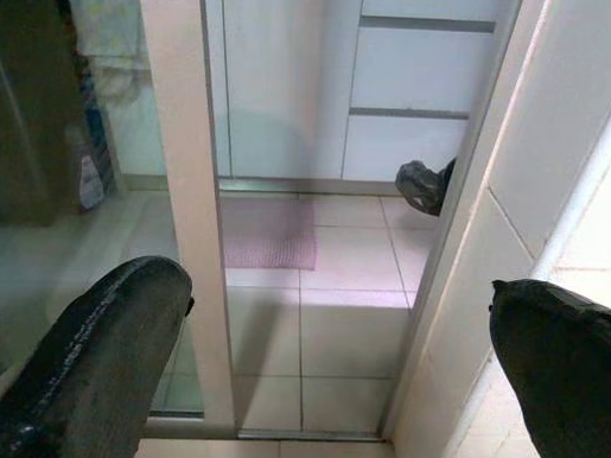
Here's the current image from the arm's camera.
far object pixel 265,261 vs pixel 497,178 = pixel 265,261
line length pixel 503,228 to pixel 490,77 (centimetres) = 14.2
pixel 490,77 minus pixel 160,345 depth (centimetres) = 36.5
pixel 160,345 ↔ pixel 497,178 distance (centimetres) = 41.0
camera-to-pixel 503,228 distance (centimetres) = 42.6
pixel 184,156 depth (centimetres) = 48.0
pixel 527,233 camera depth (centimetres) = 38.9
